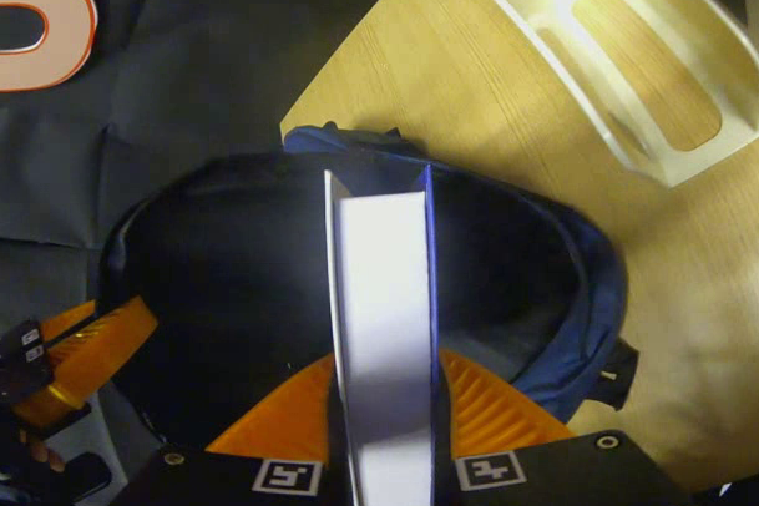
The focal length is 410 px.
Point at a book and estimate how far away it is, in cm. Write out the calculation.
Location: (377, 224)
Opposite edges: (335, 350), (435, 346)
Apparent size = √((435 − 335)² + (350 − 346)²) = 100 px
Actual size ≈ 3.2 cm
Distance from the camera = focal length × actual size ÷ apparent size = 410 × 3.2 ÷ 100 = 13.1 cm
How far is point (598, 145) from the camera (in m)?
0.31
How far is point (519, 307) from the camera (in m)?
0.32
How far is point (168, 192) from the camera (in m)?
0.26
